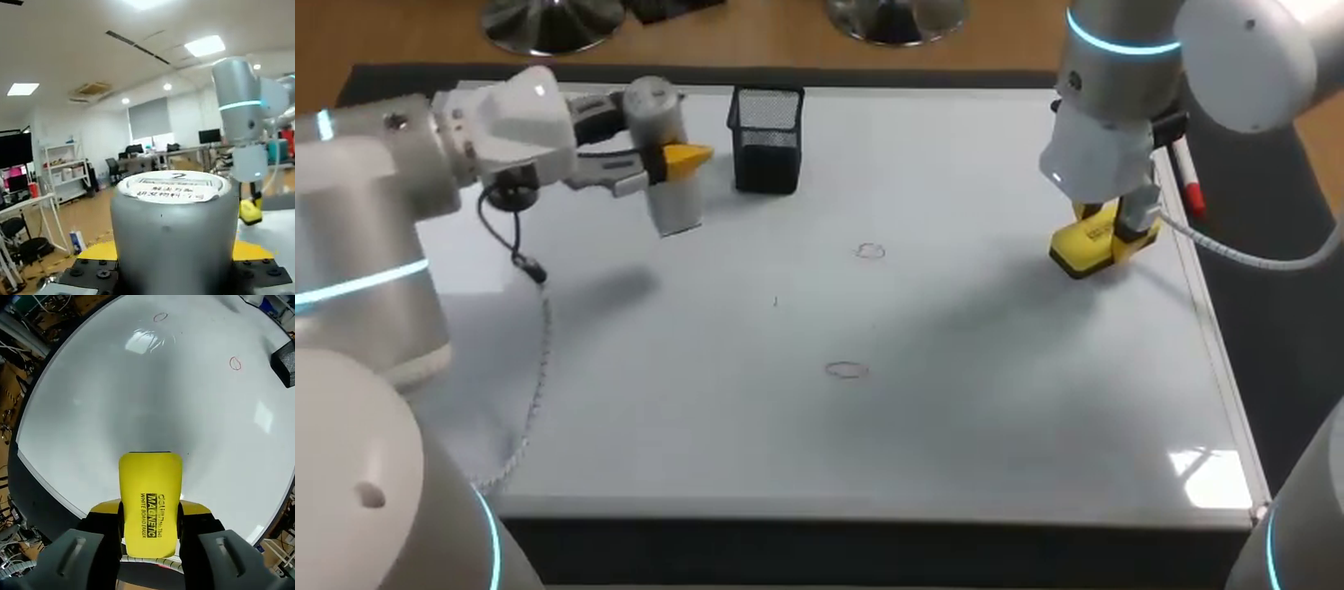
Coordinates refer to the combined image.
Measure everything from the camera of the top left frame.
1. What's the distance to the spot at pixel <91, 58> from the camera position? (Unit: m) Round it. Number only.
2.84
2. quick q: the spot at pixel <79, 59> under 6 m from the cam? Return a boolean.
true
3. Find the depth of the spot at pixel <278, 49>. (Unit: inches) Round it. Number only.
108
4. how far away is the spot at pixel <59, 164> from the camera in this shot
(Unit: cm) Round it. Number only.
444
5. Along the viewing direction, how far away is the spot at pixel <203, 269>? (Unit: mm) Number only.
57
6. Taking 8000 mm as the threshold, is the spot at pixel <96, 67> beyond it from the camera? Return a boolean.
false
